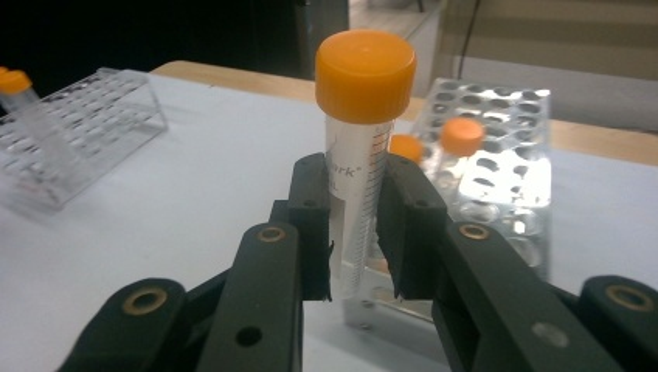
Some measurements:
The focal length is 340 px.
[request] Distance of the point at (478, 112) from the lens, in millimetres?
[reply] 288 millimetres.
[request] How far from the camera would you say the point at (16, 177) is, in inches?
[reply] 12.8 inches.
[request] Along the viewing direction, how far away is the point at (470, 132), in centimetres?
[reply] 16.8 centimetres.
